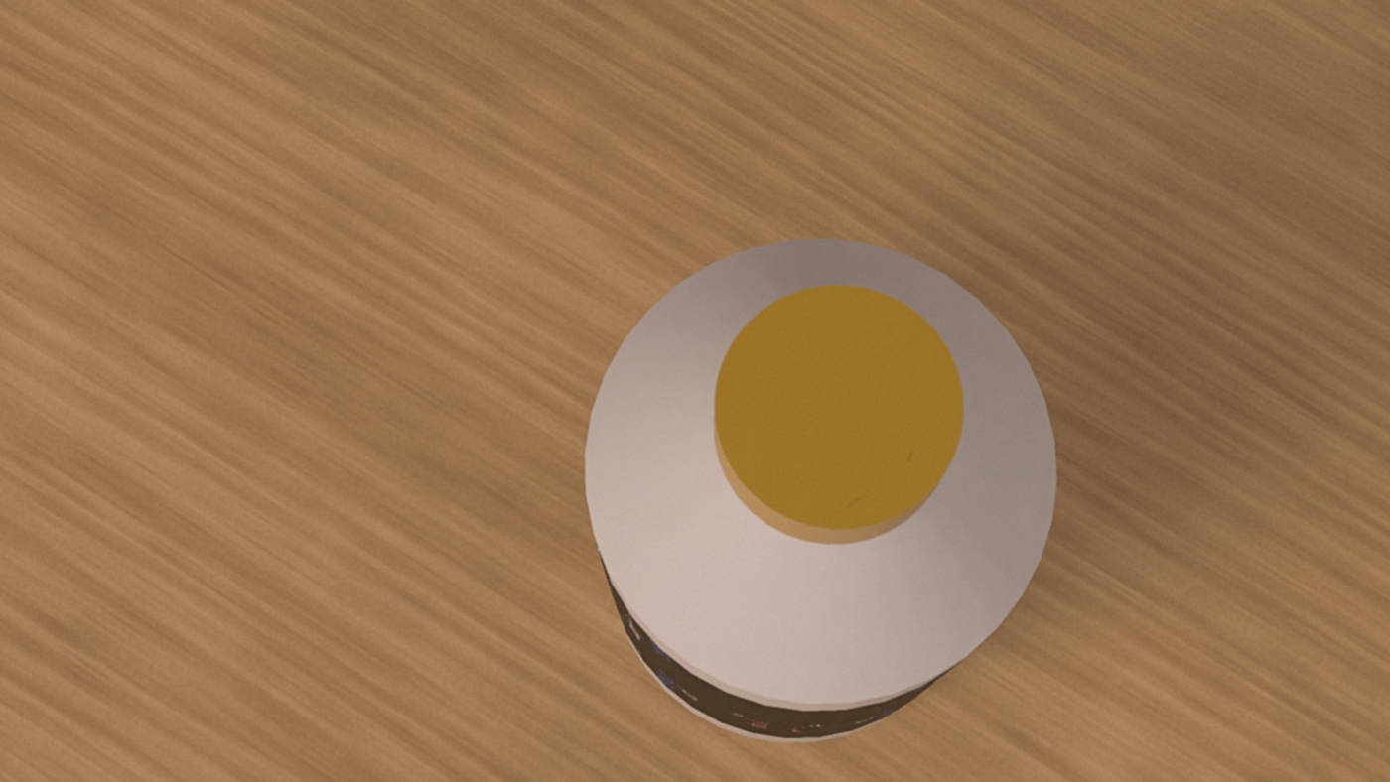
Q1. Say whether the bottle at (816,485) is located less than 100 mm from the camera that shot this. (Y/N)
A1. N

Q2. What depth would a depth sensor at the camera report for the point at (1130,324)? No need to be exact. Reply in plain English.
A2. Along the camera's viewing axis, the point at (1130,324) is 421 mm out.

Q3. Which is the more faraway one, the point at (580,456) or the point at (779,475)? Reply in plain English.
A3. Comparing how far the point at (580,456) and the point at (779,475) are from the camera, the farther is the point at (580,456).

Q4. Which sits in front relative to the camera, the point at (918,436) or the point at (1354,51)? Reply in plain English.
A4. Of the point at (918,436) and the point at (1354,51), the camera is closer to the point at (918,436).

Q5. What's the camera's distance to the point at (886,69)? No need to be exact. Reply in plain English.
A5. The point at (886,69) lies at roughly 431 mm from the camera.

